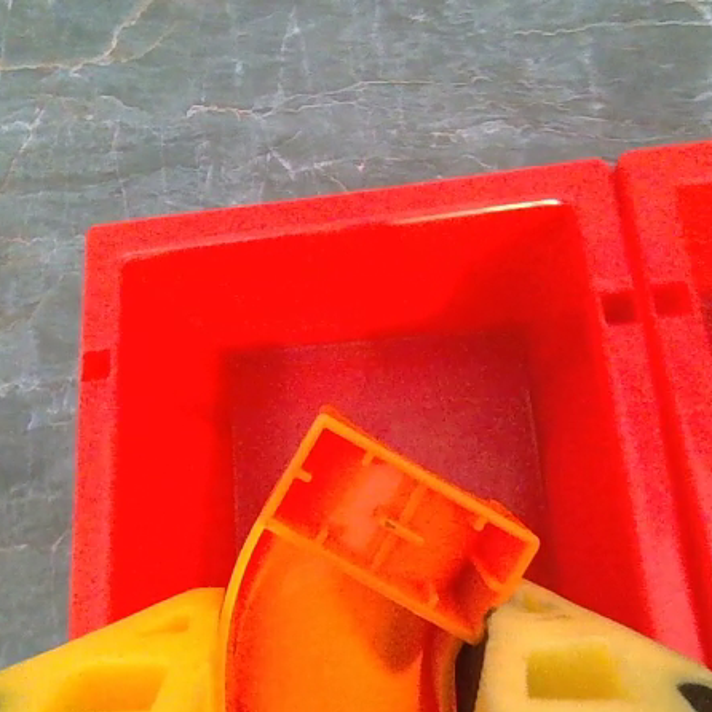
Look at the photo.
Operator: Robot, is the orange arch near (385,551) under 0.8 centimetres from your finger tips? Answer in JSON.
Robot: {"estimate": false}
